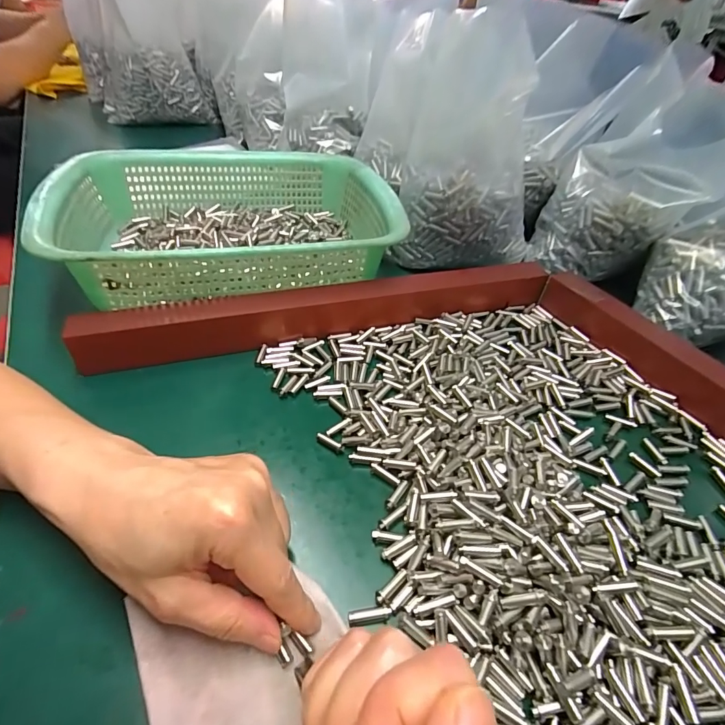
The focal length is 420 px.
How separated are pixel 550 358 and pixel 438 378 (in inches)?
4.18

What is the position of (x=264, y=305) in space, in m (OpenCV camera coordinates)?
(-0.076, -0.044, 0.323)

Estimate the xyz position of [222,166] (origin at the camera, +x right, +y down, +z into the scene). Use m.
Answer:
(-0.153, -0.214, 0.455)

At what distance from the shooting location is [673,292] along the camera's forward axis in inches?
13.76

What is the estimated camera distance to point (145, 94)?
2.290 feet

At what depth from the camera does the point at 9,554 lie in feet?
0.704

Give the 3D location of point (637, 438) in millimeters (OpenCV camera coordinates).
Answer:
(196, 54, 296)

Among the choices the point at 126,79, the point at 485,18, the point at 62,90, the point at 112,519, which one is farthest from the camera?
the point at 62,90

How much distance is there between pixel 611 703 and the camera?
18.1cm

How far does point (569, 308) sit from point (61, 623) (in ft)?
1.361

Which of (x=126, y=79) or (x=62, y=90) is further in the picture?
(x=62, y=90)

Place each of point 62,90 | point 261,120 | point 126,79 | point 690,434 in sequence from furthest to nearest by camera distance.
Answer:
point 62,90 → point 126,79 → point 261,120 → point 690,434

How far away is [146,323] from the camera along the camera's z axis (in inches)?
11.86

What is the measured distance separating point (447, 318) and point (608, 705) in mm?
270

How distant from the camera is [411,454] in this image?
0.869 feet

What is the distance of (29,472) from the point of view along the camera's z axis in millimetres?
190

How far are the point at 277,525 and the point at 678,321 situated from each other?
0.358 metres

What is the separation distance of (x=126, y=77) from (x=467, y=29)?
61.4 centimetres

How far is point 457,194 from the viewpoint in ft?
1.250

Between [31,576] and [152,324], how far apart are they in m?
0.164

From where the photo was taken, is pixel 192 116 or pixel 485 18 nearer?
pixel 485 18

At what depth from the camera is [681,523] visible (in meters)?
0.248

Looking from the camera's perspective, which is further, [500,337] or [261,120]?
[261,120]
